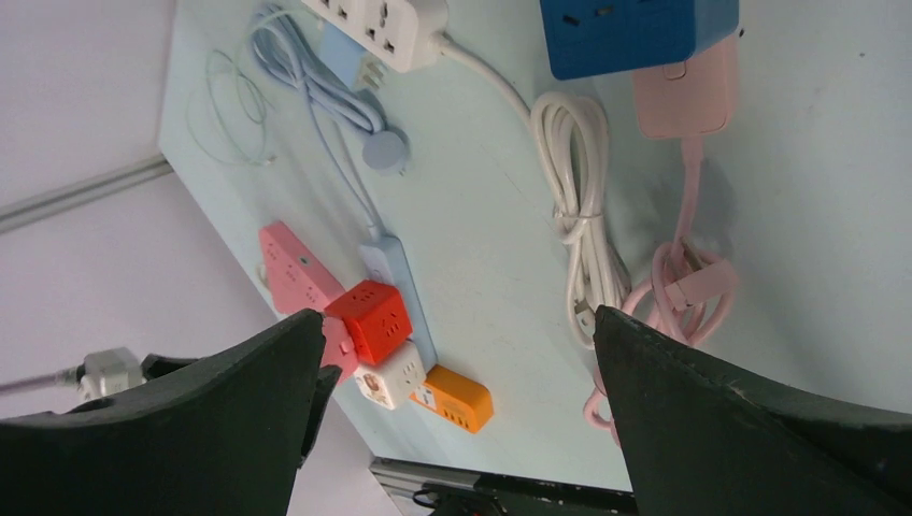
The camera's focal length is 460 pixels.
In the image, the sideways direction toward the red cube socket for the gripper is left.
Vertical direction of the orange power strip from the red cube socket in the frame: down
